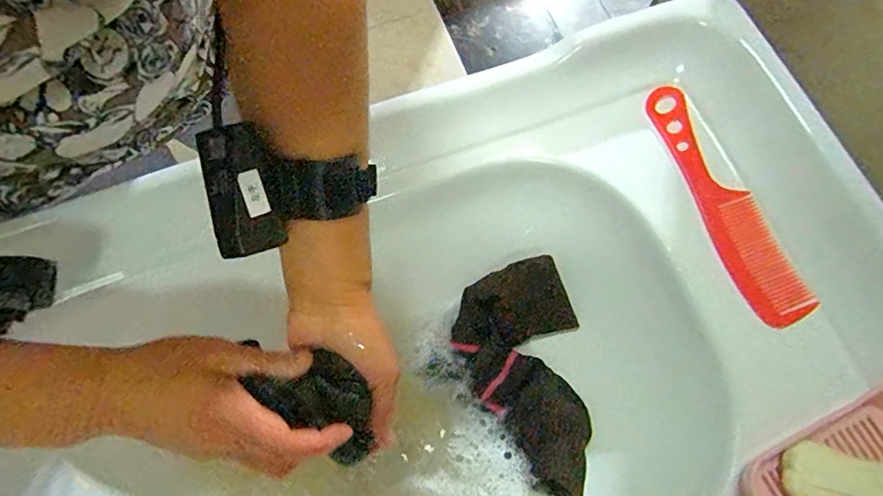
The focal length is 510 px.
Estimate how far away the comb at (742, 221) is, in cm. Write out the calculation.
Edge pixels: (651, 92), (795, 323)
Real size ≈ 21.5 cm
Apparent size = √((795 - 651)² + (323 - 92)²) = 272 px
Distance = focal length · real size / apparent size = 510 · 21.5 / 272 = 40.3 cm
